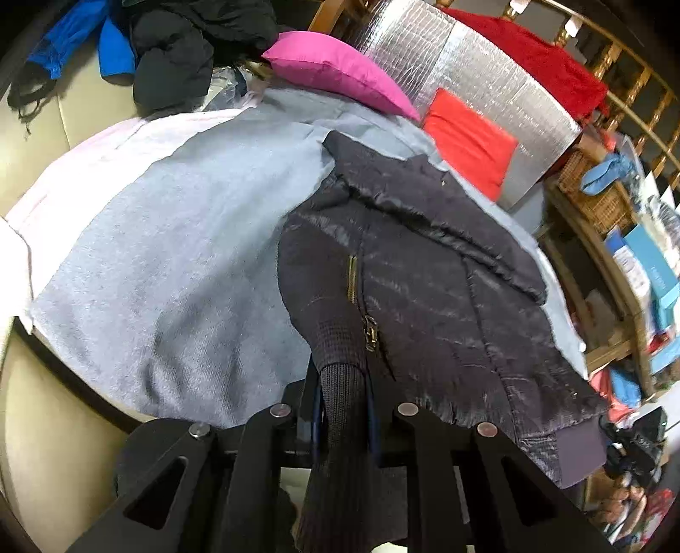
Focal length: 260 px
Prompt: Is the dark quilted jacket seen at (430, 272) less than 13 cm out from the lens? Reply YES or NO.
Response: NO

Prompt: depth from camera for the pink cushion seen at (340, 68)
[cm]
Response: 42.3 cm

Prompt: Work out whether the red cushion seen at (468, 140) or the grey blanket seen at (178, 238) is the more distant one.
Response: The red cushion

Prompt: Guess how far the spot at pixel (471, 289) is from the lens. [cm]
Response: 32.6 cm

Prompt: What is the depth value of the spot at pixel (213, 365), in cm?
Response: 16.9 cm

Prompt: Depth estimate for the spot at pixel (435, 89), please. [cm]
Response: 79.3 cm

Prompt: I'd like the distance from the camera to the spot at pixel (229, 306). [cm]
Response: 19.7 cm

